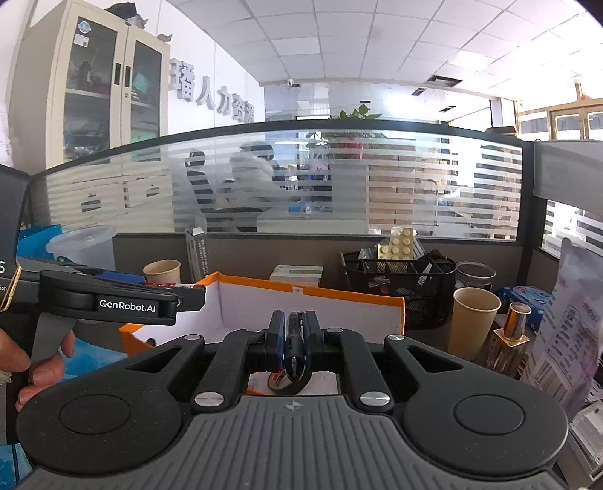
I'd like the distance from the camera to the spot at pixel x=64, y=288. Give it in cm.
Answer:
Approximately 11cm.
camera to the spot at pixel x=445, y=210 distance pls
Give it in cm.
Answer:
Approximately 48cm.
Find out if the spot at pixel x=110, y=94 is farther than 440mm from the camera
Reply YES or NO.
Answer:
YES.
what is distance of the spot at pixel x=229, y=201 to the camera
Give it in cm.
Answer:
Approximately 55cm.
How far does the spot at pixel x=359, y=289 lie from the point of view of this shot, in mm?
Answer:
Approximately 444mm.
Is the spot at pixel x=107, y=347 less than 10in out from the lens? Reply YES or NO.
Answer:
NO.
